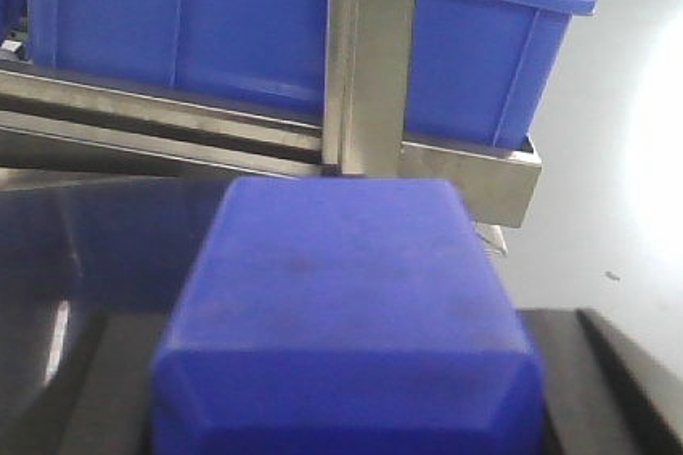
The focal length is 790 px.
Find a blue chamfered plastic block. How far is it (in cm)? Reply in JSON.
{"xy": [347, 368], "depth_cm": 7.8}
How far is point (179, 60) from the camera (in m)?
0.682
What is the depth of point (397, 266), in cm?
9.6
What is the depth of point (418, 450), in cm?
7.7
